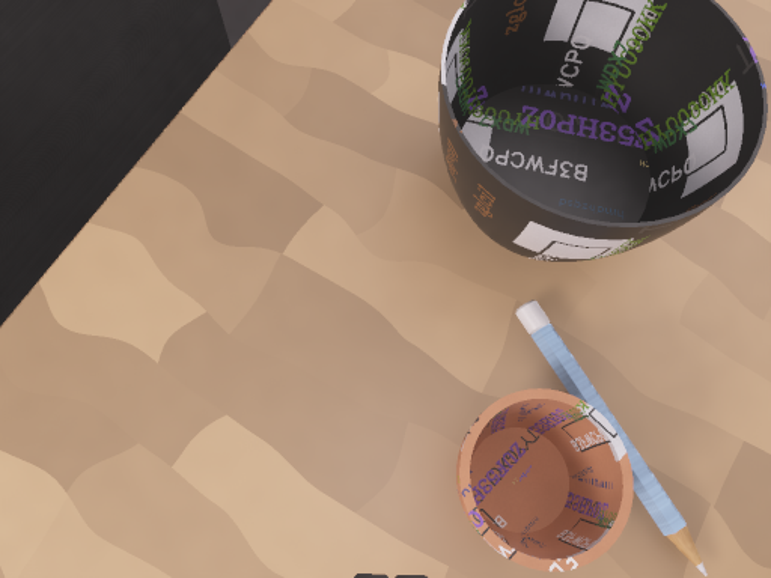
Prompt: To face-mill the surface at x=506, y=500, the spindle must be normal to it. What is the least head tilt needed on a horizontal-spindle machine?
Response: 90 deg

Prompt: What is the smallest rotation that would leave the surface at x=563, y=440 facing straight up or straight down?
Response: 76 deg

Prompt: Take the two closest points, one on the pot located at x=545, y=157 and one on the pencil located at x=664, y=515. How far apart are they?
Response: 18 millimetres

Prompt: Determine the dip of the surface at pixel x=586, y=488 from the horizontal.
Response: 78 deg

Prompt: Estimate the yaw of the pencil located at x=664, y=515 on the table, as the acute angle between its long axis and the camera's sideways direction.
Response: 60 deg

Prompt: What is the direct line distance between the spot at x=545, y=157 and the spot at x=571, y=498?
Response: 148 millimetres

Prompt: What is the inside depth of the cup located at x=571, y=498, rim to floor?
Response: 38 millimetres

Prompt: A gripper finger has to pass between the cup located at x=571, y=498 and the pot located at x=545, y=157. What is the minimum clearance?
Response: 52 millimetres

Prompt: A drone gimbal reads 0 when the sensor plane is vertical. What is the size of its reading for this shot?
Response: 71 deg

